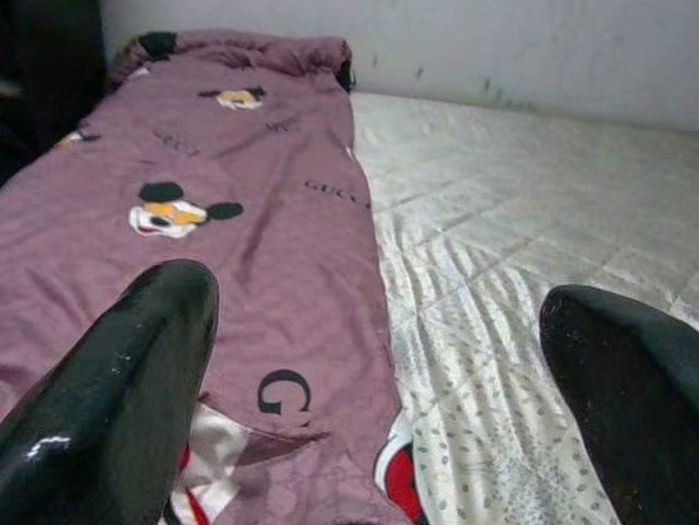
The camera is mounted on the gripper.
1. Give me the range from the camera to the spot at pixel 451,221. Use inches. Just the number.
29.7
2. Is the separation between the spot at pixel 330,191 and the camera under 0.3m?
No.
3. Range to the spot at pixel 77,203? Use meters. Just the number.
0.618
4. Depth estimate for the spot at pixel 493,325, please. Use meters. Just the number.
0.551
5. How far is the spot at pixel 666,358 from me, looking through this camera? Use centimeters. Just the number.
6.7
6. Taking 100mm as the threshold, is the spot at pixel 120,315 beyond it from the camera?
No.
